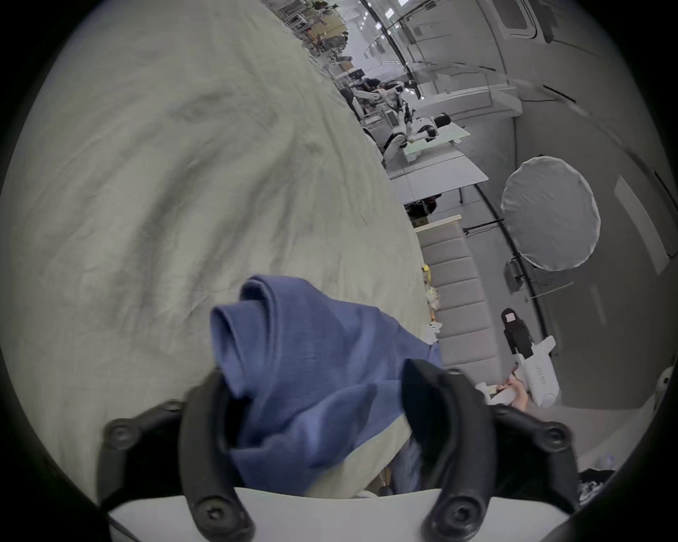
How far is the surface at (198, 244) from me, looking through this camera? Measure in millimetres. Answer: 76 mm.
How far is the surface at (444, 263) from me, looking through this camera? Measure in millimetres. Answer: 1200 mm.
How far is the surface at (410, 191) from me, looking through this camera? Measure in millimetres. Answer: 3000 mm.
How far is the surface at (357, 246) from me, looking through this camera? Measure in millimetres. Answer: 258 mm.
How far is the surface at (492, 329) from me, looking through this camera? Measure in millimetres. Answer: 882 mm.
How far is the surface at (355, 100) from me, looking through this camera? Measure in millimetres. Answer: 2799 mm.
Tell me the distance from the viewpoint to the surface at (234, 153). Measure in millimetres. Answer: 104 mm.
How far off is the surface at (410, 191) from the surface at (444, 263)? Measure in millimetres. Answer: 2258 mm.
